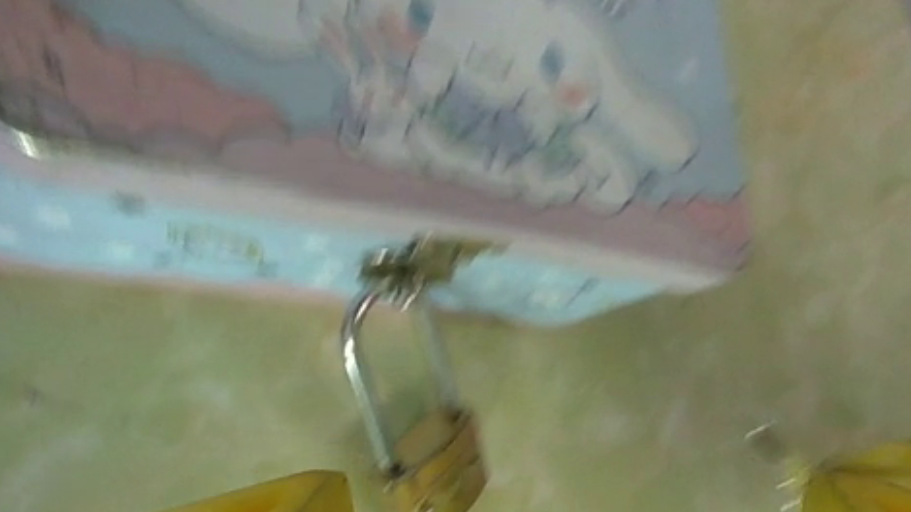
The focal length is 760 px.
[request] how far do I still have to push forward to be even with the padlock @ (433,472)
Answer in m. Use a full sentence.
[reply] Along where the gripper points, the separation between its tips and the padlock @ (433,472) is 0.064 meters.
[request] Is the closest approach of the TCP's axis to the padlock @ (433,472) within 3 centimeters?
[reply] No
